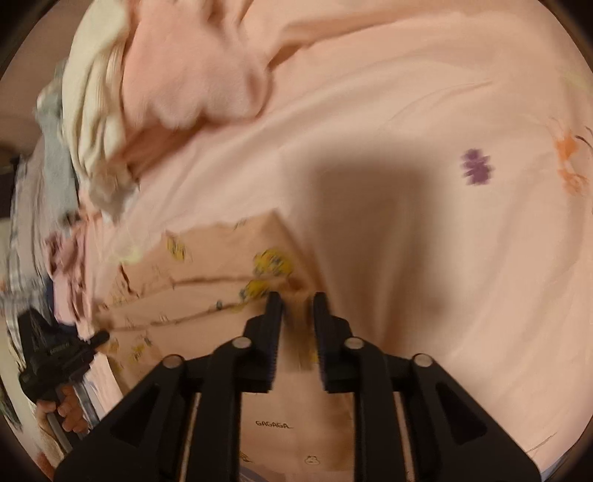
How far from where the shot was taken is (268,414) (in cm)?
15.0

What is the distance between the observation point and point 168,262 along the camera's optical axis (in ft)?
0.626

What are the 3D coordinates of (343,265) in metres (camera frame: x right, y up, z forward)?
(0.029, -0.013, 0.141)

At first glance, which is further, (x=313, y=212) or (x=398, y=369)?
(x=313, y=212)

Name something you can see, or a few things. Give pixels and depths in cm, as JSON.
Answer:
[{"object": "pink flowered bedsheet", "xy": [426, 123], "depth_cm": 12.3}]

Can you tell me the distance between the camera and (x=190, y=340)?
0.175 metres

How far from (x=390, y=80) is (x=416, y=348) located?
19.1 centimetres

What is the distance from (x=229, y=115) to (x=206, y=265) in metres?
0.118

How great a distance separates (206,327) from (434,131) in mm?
228

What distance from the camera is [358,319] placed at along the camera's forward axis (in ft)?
0.450

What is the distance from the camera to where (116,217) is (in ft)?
0.759

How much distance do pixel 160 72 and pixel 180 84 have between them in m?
0.018

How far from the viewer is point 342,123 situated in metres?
0.141

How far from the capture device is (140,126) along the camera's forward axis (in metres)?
0.114

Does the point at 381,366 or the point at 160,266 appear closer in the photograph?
the point at 381,366

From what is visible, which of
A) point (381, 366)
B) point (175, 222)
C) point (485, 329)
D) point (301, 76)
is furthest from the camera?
point (175, 222)

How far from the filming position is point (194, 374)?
2.52 inches

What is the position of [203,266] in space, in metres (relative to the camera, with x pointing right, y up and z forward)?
(-0.077, -0.019, 0.174)
